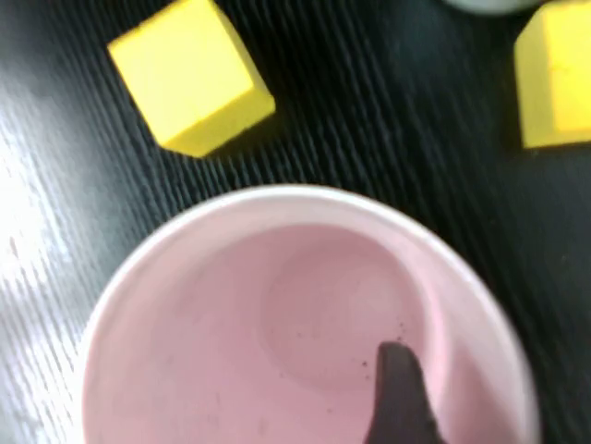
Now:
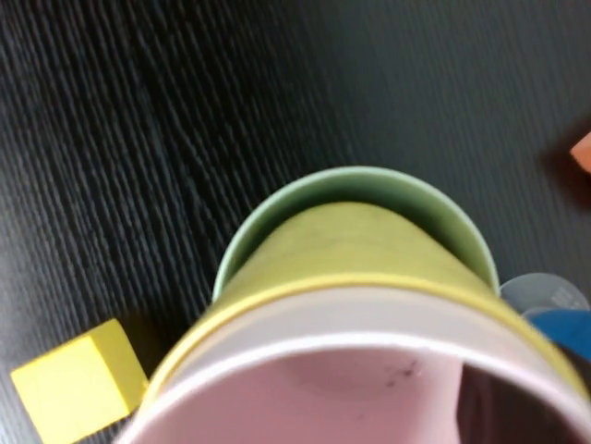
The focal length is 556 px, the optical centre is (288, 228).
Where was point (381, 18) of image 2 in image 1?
out of view
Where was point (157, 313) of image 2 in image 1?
[266, 53]
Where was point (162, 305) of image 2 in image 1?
[271, 44]
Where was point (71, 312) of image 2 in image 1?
hidden
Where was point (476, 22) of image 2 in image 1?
out of view
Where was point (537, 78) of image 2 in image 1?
out of view
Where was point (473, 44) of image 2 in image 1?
out of view
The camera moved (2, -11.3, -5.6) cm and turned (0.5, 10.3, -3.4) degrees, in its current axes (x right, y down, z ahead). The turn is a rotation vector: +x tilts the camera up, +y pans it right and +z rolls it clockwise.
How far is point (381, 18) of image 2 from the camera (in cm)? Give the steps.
Match in image 1: out of view, so can't triangulate
Depth ≈ 27.6 cm
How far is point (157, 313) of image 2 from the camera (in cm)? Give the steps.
Match in image 1: (266, 53)
Lens distortion: small
Corrected for the turn = (266, 53) rotated by (-0.5, -10.3, 3.4) degrees = (175, 51)
Shift in y = 51 − 313 = -262 px
Pixels from centre = 51 − 228 = -177 px
Depth = (focal length × move down − pixels from centre × move ahead) ÷ shift = (556 × (-11.3) − (-177) × (-5.6)) ÷ (-262) = (-6282.8 − 991.2) ÷ (-262) = -7274 ÷ (-262) = 27.8 cm
